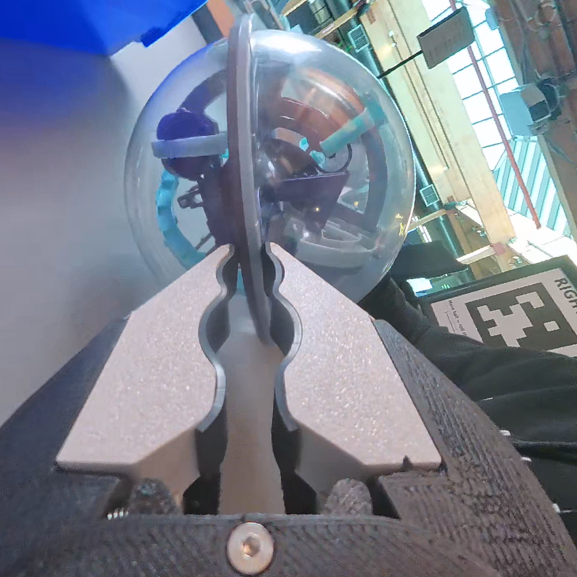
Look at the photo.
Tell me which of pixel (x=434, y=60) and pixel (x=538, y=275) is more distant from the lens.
pixel (x=434, y=60)
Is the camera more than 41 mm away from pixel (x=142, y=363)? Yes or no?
Yes.
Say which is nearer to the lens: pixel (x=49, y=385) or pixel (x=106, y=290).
pixel (x=49, y=385)
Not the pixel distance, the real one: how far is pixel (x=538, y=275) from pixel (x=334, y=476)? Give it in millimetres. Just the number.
967
